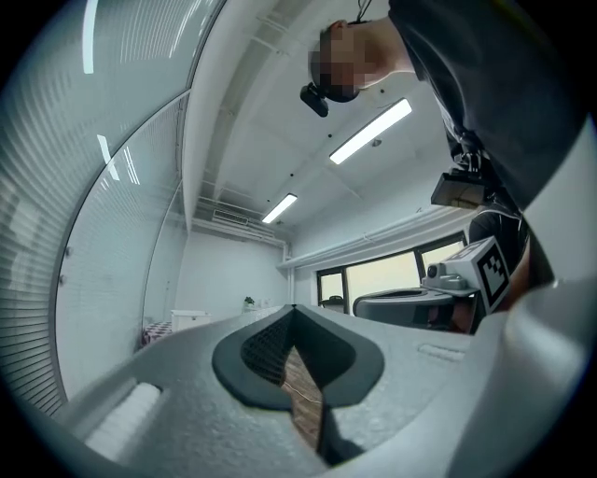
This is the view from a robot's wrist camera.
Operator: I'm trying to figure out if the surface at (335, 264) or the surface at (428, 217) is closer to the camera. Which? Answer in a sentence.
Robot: In this photo, of the surface at (335, 264) and the surface at (428, 217), the one closer to the camera is the surface at (428, 217).
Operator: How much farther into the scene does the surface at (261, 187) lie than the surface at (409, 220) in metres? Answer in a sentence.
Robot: Measured from the camera, the surface at (261, 187) sits behind the surface at (409, 220) by 1.26 meters.
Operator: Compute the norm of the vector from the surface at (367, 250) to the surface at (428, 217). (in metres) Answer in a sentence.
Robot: The distance separating the surface at (367, 250) and the surface at (428, 217) is roughly 1.41 meters.
